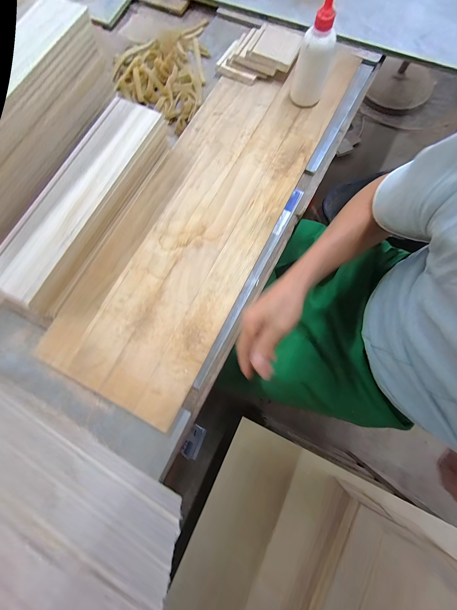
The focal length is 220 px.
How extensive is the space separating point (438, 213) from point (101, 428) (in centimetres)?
47.5

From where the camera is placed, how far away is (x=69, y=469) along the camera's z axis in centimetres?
25.9

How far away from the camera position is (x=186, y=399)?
34.6 centimetres

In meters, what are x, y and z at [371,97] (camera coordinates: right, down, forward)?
(0.853, -1.242, 1.333)

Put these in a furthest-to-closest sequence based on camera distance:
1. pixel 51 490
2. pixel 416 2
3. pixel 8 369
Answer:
pixel 416 2 → pixel 8 369 → pixel 51 490

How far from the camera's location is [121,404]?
33.6 centimetres

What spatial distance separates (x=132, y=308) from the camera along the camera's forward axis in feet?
1.214

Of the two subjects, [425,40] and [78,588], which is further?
[425,40]

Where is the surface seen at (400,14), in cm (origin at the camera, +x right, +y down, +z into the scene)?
(38.1, -64.3, 49.4)

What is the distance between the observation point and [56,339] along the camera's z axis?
0.364 m

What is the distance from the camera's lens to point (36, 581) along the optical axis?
15.0 cm

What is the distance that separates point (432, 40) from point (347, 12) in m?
0.192

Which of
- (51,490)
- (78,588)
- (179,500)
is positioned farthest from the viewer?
(179,500)

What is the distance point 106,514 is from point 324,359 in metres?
0.348

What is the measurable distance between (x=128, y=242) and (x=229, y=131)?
309 millimetres

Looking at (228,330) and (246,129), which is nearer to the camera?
(228,330)

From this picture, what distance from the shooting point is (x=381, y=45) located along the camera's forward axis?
48.1cm

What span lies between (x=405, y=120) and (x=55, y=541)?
82.63 inches

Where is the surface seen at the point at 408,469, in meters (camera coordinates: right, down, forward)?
(0.744, 0.679, 0.923)

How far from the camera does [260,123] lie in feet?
1.495

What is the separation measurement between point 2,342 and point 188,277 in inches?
13.13

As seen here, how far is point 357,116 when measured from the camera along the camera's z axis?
130.3cm

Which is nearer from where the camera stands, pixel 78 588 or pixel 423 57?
pixel 78 588
